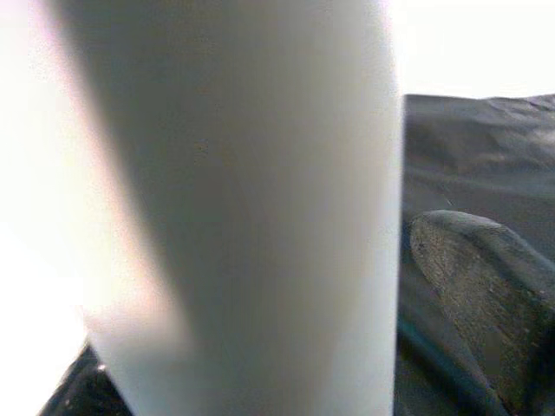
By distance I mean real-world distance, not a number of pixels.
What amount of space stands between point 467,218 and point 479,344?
0.03 metres

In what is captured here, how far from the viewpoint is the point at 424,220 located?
94mm

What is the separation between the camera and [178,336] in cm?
10.2

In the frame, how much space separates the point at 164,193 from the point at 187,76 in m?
0.02

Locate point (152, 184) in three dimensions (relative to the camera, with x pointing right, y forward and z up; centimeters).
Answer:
(-2.6, 7.1, 0.4)

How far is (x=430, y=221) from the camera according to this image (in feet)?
0.30

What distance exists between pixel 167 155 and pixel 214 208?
14 millimetres

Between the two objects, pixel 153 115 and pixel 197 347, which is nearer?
pixel 153 115

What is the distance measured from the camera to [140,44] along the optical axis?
0.07 m

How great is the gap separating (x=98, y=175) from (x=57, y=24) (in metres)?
0.04

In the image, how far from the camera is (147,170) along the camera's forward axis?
7.2cm

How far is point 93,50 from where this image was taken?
76mm

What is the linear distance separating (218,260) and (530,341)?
0.212 ft

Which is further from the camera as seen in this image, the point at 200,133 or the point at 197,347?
the point at 197,347

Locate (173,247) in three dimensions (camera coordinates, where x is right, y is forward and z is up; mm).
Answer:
(-20, 69, -9)

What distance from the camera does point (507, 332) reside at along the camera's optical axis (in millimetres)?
65

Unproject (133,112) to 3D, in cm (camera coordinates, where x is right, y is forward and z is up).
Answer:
(-3.0, 7.4, 1.9)

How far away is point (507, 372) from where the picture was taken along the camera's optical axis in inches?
2.47

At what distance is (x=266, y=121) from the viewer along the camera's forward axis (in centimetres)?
7.4
